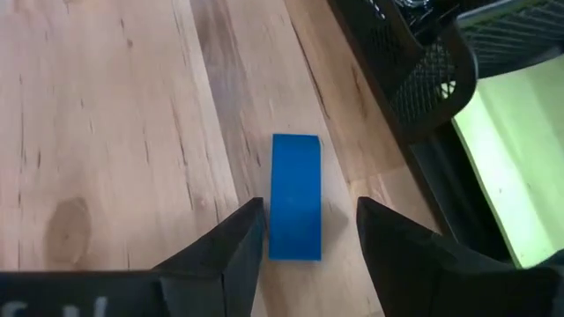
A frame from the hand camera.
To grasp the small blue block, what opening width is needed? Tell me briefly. Side to side, the width of the small blue block is about 1.8 centimeters.
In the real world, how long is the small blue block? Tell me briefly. The overall length of the small blue block works out to 4.7 centimeters.
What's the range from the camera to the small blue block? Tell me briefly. From the viewpoint of this photo, the small blue block is 10.6 centimeters away.
